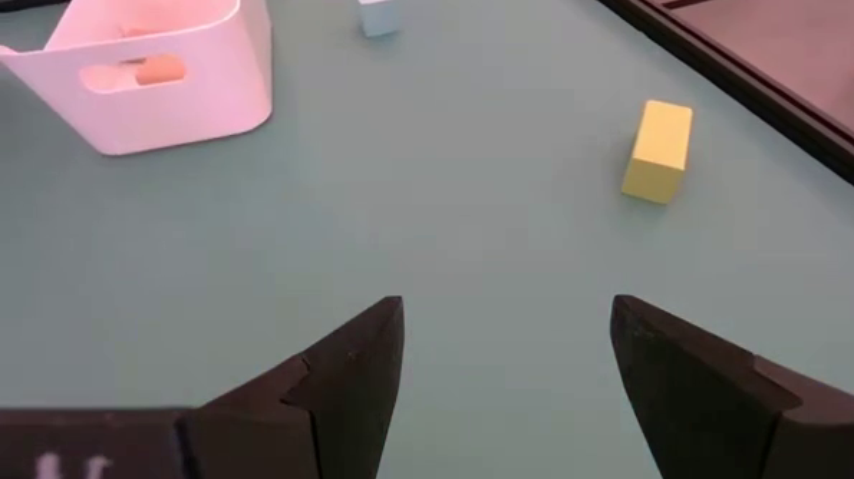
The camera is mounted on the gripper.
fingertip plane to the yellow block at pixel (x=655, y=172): 171 millimeters.
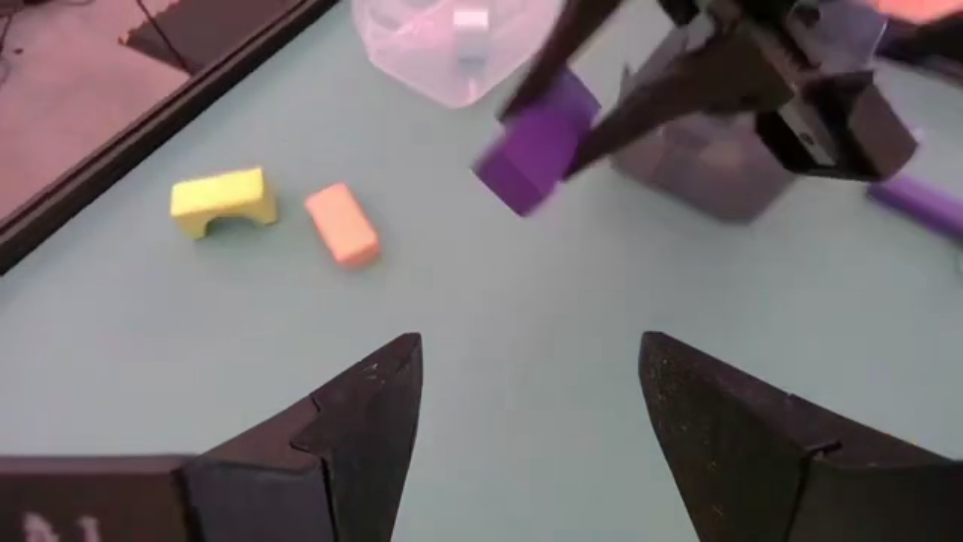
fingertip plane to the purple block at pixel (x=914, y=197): 253 millimeters.
